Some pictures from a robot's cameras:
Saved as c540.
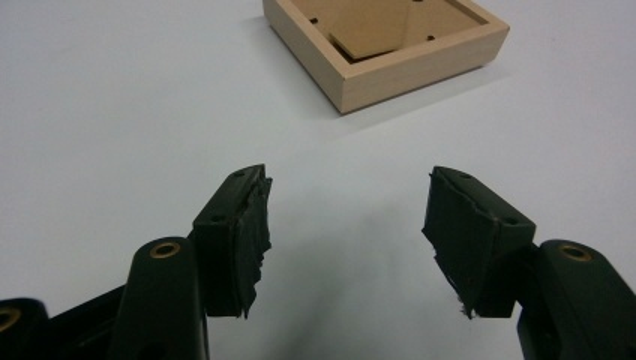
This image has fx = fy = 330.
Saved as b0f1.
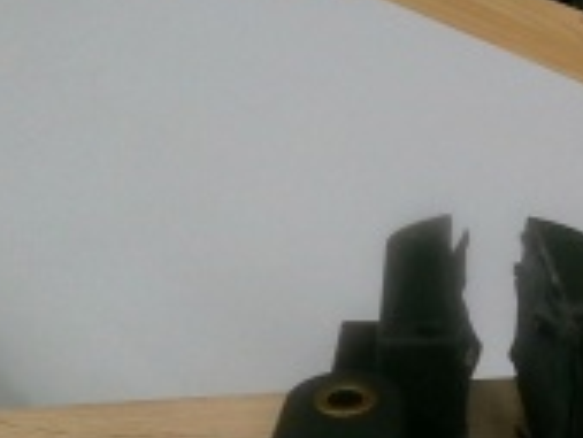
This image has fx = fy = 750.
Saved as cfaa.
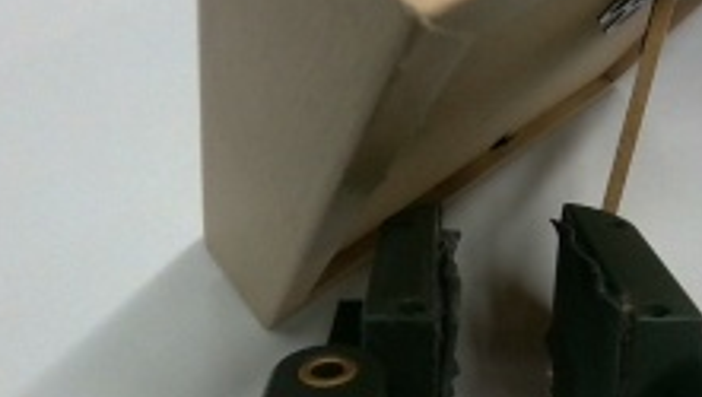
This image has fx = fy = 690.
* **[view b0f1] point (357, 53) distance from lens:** 38.0 centimeters
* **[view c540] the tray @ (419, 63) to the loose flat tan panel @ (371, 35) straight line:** 3.3 centimeters
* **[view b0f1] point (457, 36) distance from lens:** 38.6 centimeters
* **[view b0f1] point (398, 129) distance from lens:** 33.5 centimeters
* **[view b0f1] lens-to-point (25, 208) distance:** 31.6 centimeters
